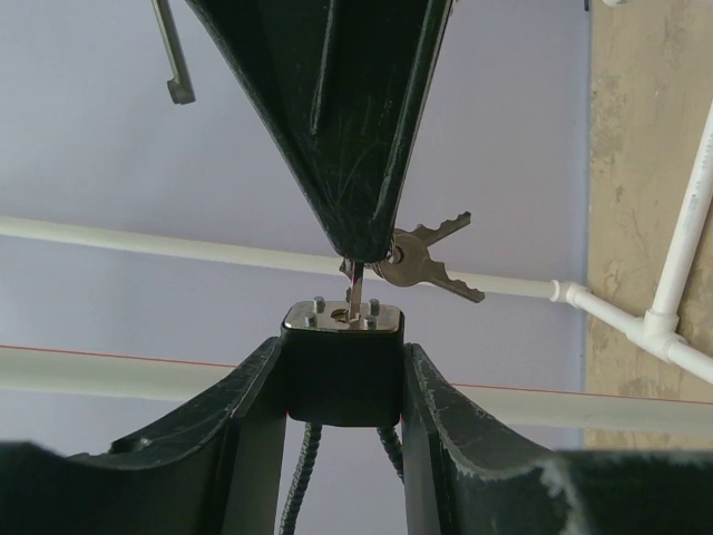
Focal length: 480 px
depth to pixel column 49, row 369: 10 inches
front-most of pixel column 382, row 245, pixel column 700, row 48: pixel column 382, row 245
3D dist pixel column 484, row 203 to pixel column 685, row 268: 12 inches
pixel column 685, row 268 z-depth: 20 inches
